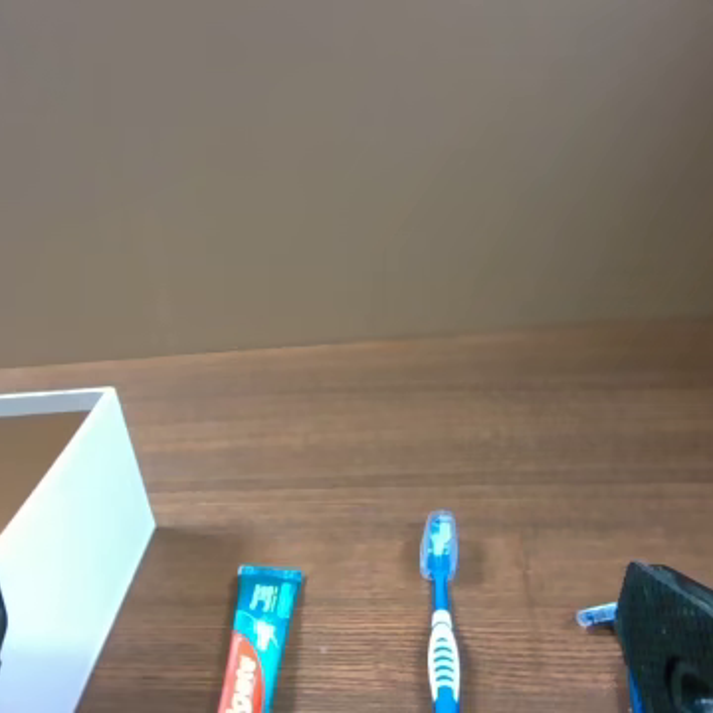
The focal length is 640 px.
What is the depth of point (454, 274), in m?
0.592
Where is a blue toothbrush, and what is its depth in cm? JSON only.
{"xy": [440, 525], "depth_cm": 34.4}
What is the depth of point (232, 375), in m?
0.591
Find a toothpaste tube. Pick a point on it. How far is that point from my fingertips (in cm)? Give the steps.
Where the fingertips would meet: at (325, 590), depth ≈ 9.5 cm
Toothpaste tube: at (268, 585), depth ≈ 33.6 cm
Forward = object depth − fingertip depth = 33.6 − 9.5 = 24.1 cm
Right of the fingertips ≈ -3.0 cm
Down from the fingertips ≈ 8.6 cm
Distance = √(forward² + right² + down²) = √(24.1² + (-3.0)² + 8.6²) = 25.8 cm
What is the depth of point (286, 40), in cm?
51.1
